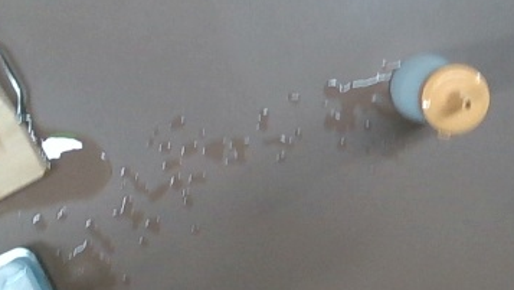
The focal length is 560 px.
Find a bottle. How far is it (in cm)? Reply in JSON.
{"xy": [438, 94], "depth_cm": 43.8}
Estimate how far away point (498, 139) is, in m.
0.597
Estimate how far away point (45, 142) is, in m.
0.643
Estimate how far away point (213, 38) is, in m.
0.610
